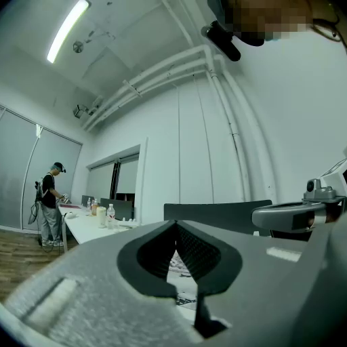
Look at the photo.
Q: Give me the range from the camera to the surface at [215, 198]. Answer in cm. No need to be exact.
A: 79 cm.
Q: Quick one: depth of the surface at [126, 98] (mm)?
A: 1565 mm.
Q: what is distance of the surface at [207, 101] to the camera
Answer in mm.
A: 1044 mm.
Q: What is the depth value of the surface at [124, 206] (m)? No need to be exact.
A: 1.11 m.
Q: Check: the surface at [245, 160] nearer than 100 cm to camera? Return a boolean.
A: True
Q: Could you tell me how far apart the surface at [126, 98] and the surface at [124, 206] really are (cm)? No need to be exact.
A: 189 cm.
